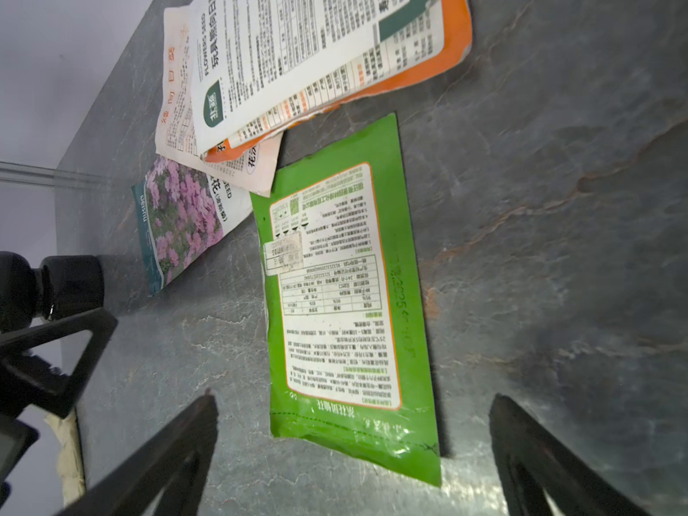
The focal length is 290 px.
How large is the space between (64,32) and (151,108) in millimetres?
169

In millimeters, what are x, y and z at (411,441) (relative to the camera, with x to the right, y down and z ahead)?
(29, 74, 126)

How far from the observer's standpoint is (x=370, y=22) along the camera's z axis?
0.123 m

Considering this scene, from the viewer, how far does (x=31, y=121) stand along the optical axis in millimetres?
481

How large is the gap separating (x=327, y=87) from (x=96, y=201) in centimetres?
44.8

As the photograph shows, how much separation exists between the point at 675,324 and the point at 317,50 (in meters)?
0.166

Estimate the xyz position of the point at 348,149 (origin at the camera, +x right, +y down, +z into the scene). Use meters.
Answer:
(0.003, -0.051, 0.145)

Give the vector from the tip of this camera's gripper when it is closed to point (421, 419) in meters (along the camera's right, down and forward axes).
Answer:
(0.030, 0.015, 0.027)

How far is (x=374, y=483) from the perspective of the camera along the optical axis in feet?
0.465

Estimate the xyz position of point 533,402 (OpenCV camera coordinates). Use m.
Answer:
(0.066, 0.047, 0.100)

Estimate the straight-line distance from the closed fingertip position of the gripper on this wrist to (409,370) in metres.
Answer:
0.040

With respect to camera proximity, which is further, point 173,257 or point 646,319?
point 173,257

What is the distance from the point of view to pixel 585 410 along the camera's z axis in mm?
91

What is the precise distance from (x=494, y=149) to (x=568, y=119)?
0.073 feet

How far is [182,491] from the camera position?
3.36 inches

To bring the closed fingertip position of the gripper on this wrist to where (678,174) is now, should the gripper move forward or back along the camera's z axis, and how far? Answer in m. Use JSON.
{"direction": "back", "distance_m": 0.020}

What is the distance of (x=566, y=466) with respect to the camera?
6.2 centimetres

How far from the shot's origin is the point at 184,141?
0.229 meters

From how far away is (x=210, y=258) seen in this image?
0.230 m

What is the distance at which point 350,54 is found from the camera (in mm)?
129

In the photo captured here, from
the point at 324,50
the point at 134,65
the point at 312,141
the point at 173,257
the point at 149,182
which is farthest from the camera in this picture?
the point at 134,65

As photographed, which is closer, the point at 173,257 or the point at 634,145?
the point at 634,145

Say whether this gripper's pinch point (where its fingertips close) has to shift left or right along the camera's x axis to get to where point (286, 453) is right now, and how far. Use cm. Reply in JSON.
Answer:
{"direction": "left", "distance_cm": 3.8}

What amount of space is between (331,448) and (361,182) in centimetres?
12.8

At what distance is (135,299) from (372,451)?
323 mm

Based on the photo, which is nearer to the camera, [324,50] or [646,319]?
[646,319]

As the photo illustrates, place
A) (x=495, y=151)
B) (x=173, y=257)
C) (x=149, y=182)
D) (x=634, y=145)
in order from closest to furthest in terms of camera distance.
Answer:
1. (x=634, y=145)
2. (x=495, y=151)
3. (x=173, y=257)
4. (x=149, y=182)
